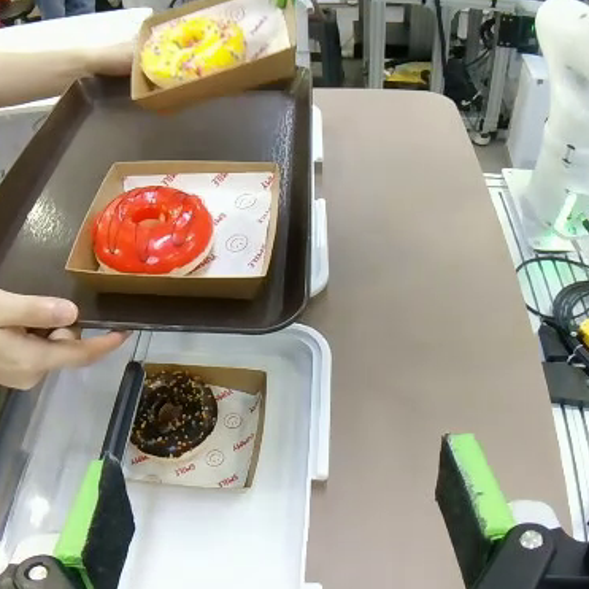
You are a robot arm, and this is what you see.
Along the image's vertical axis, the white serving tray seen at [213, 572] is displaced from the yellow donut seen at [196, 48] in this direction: down.
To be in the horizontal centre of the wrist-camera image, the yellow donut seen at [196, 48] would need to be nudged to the right.
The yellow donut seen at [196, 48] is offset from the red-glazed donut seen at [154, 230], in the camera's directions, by 23 millimetres to the right, 167 millimetres up and 64 millimetres forward.
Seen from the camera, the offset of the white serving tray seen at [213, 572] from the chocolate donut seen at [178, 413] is 36 millimetres to the right, 124 millimetres down and 90 millimetres back.
